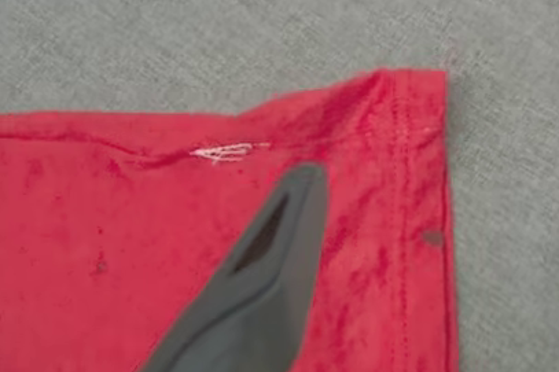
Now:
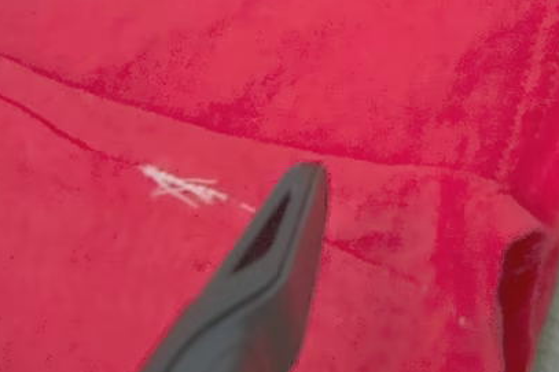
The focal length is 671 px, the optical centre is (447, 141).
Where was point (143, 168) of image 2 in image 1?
hidden
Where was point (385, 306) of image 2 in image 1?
out of view
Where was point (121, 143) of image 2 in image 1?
hidden
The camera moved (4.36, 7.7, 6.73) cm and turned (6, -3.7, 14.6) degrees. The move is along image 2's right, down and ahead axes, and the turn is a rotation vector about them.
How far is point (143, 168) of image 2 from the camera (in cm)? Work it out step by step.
Match in image 1: hidden, so can't triangulate
Estimated depth ≈ 14.7 cm
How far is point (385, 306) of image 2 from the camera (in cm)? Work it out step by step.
Match in image 1: out of view, so can't triangulate
Estimated depth ≈ 12.8 cm
